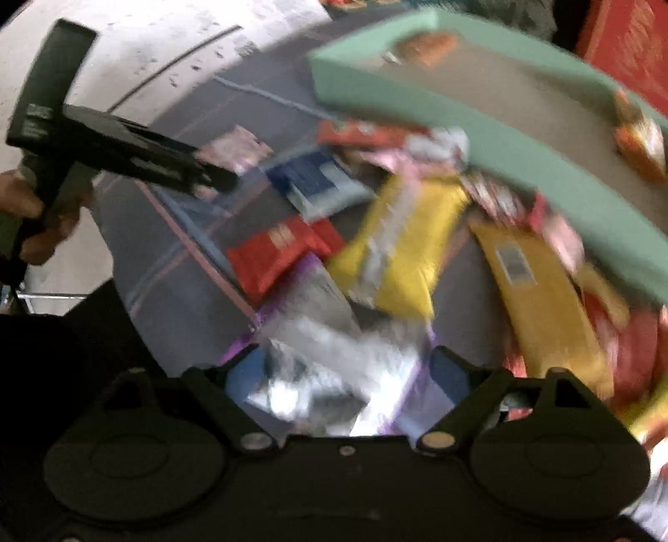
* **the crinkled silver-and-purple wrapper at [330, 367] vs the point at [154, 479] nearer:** The point at [154, 479]
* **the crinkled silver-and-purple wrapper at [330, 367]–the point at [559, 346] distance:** 11.3 centimeters
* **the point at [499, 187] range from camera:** 20.4 centimeters
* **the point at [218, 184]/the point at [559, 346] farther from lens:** The point at [218, 184]
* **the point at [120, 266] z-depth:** 22.6 centimeters
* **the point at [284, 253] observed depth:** 19.1 centimeters
